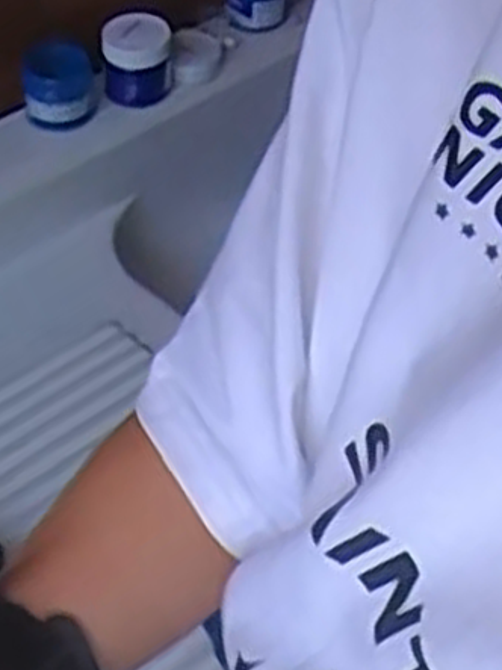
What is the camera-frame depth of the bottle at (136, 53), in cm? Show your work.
Opposite edges: (136, 10), (136, 108)
Actual size across the line of sight ≈ 8.8 cm
Size in pixels = 108 − 10 = 98 px
Focal length ≈ 1120 px
Distance = focal length × actual size / size in pixels = 1120 × 8.8 / 98 = 100.6 cm
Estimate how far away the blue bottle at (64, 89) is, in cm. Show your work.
Opposite edges: (59, 38), (59, 130)
Actual size across the line of sight ≈ 7.8 cm
Size in pixels = 130 − 38 = 92 px
Distance = focal length × actual size / size in pixels = 1120 × 7.8 / 92 = 95.0 cm
